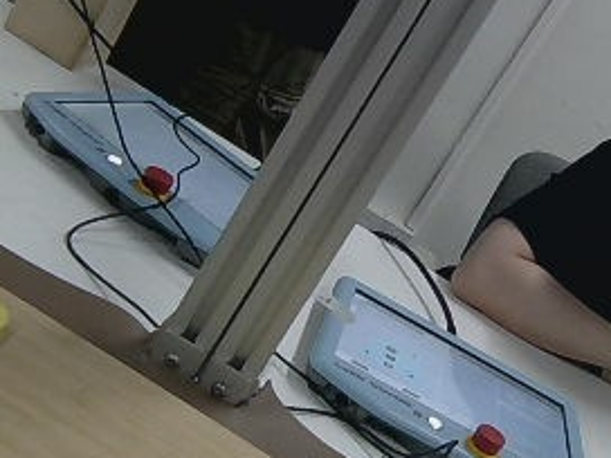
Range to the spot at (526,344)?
1.28 m
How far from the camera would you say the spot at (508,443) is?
0.96 m
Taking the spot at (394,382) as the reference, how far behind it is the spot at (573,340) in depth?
0.29 m
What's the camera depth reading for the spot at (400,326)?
1.06 m
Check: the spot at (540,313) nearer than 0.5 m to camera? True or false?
False
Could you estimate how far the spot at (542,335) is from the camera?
1.25 m
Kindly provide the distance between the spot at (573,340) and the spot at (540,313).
0.05 m
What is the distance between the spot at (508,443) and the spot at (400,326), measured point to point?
0.17 m
